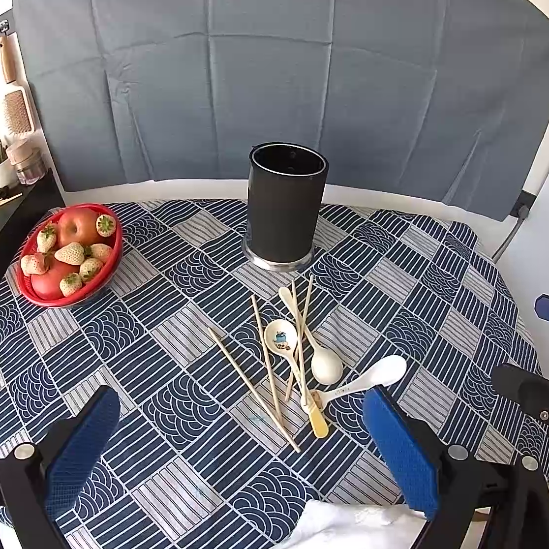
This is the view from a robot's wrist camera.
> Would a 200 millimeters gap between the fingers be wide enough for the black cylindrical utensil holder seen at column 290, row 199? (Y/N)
Y
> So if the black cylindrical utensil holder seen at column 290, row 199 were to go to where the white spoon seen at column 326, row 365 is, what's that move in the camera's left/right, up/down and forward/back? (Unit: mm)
40 right, 206 down and 13 back
